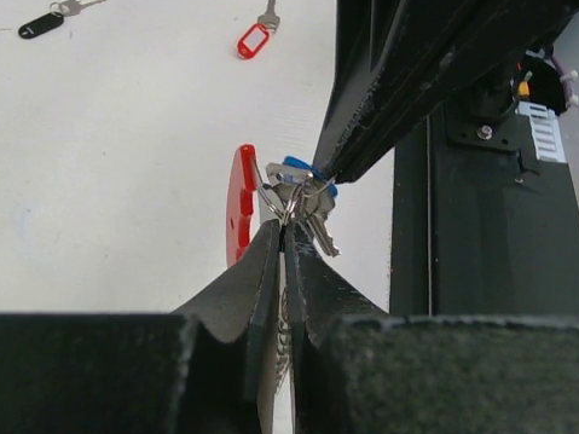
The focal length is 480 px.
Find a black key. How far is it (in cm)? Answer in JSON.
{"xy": [51, 21], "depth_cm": 49.6}
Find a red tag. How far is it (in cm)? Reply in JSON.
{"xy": [255, 36], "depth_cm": 50.1}
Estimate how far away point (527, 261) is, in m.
0.39
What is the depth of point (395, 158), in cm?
44.2
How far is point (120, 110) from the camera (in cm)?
44.6
